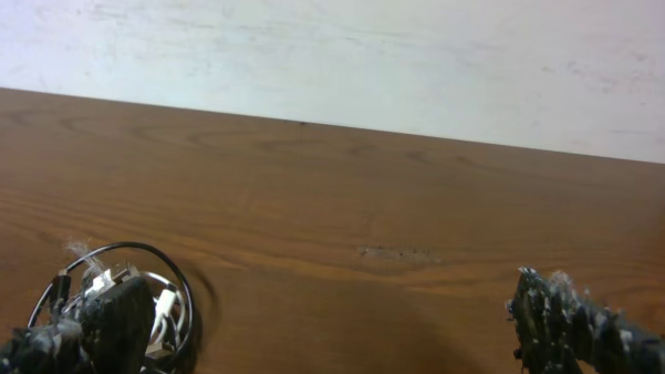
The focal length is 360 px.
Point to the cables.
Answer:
(157,303)

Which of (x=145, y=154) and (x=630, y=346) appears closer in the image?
(x=630, y=346)

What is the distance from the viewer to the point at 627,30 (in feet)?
1.671

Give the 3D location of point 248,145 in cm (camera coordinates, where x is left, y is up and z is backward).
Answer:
(12.1, 6.0, -51.5)

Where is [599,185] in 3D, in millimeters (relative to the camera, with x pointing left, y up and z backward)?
(-380, 2, -514)

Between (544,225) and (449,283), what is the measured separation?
0.172 metres

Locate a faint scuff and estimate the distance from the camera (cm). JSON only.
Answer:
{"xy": [401, 252], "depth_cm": 35.7}

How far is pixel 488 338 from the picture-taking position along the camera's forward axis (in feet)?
0.935

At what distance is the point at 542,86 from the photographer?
1.805 feet

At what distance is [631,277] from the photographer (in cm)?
35.9

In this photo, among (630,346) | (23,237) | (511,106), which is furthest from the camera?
(511,106)

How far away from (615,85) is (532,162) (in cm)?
16.6

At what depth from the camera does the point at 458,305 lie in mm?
309

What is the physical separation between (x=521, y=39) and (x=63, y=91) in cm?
74.4

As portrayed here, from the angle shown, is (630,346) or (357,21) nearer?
(630,346)

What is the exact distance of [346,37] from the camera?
530 millimetres

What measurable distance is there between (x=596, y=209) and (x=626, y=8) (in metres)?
0.285

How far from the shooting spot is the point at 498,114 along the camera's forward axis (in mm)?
574

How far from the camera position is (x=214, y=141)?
515 mm
